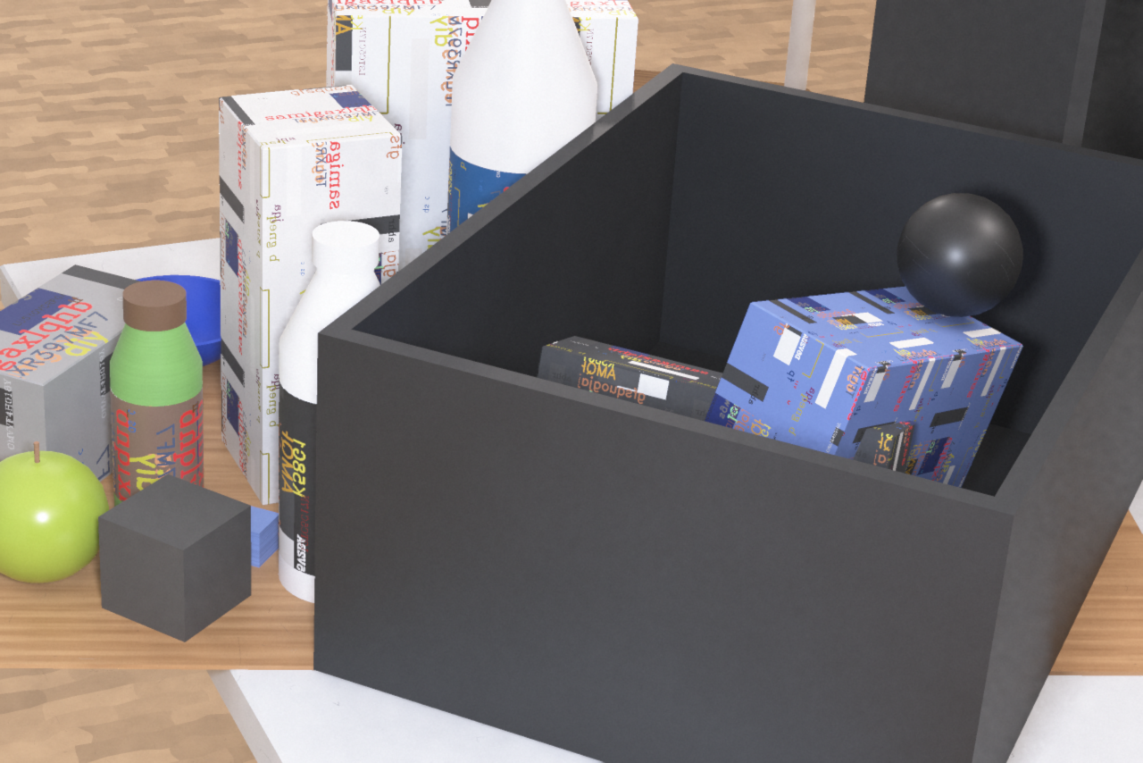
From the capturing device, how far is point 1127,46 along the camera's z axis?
1.553 metres

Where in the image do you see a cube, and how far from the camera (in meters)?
[175,557], 1.054 meters

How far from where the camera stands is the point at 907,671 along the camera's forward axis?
0.927m

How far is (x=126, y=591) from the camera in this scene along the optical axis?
108.0 centimetres

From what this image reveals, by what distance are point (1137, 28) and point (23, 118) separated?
9.001 feet

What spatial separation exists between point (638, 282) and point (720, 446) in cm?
40.3

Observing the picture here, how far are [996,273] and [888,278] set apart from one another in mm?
164

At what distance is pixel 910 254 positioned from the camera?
114.6 centimetres

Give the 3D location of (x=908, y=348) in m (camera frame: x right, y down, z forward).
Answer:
(0.158, -0.015, 1.093)

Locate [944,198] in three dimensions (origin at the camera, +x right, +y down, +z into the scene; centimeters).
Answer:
(18.4, -9.0, 115.1)

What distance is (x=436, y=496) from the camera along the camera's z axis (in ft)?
3.248

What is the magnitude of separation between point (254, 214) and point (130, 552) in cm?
17.5

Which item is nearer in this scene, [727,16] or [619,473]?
[619,473]

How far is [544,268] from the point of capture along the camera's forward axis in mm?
1176

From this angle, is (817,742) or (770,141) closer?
(817,742)

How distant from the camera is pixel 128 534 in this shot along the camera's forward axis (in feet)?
3.493

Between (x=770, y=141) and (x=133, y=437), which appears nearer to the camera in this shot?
(x=133, y=437)

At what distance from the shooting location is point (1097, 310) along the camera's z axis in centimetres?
125.4
